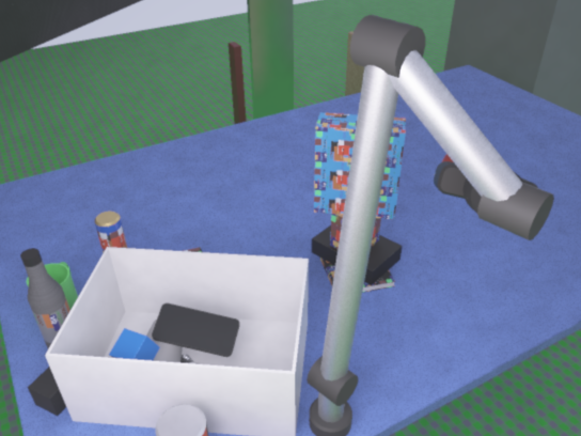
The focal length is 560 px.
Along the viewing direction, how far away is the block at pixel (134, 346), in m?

0.887 meters

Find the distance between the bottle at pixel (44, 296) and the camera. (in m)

0.976 meters

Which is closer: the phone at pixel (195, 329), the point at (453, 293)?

the phone at pixel (195, 329)

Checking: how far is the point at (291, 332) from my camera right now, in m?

1.099 meters

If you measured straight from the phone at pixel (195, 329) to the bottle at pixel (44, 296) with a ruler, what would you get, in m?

0.270 meters

